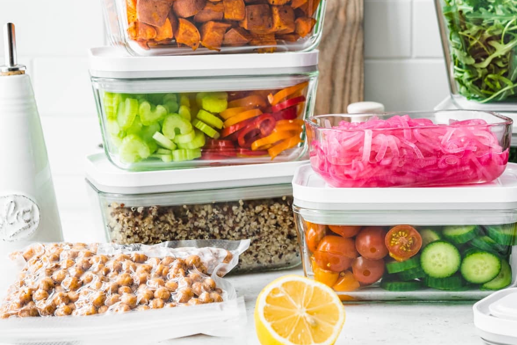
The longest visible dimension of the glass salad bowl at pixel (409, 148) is 16.1 cm.
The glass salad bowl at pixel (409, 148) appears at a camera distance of 88.2 cm.
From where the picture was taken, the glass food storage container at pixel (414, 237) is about 89.2 cm away.
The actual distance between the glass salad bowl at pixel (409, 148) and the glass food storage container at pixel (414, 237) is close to 7.4 cm.
